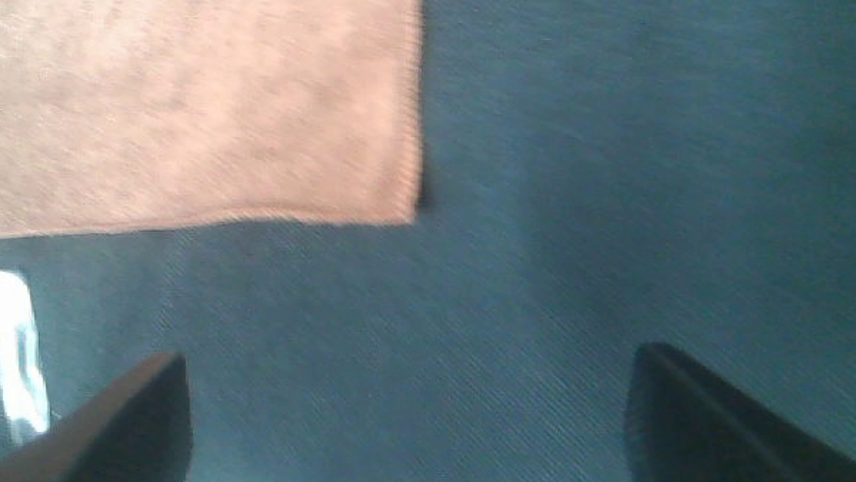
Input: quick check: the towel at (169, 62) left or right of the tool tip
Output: I'm going with left.
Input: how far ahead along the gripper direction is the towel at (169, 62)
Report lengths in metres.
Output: 0.182 m forward.
